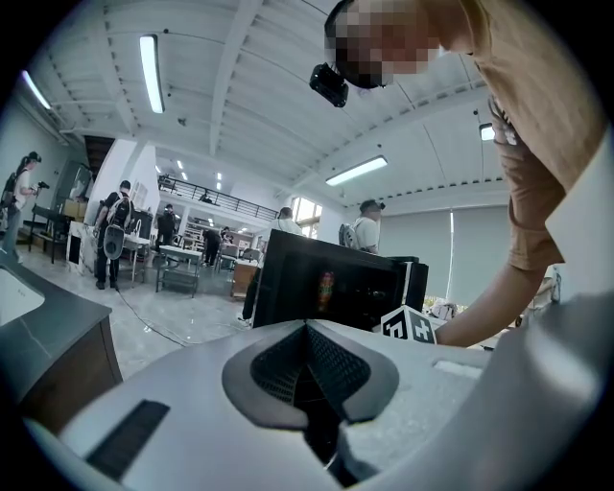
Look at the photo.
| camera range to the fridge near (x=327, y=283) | 52 centimetres |
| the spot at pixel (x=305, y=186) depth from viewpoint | 350 centimetres |
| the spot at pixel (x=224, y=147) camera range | 233 centimetres |
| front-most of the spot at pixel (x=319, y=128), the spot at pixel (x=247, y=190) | the spot at pixel (x=319, y=128) |
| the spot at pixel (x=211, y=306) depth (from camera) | 198 centimetres |
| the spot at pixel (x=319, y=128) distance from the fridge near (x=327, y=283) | 222 centimetres |
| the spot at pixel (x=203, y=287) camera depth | 262 centimetres |
